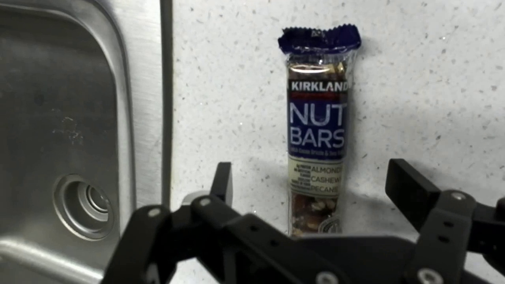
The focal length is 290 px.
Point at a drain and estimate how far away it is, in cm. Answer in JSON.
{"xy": [83, 207], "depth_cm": 44.9}
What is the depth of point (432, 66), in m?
0.152
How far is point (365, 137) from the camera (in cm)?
17.1
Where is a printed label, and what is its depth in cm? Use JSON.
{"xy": [316, 97], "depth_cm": 15.6}
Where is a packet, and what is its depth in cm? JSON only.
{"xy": [320, 50], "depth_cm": 15.5}
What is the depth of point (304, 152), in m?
0.166
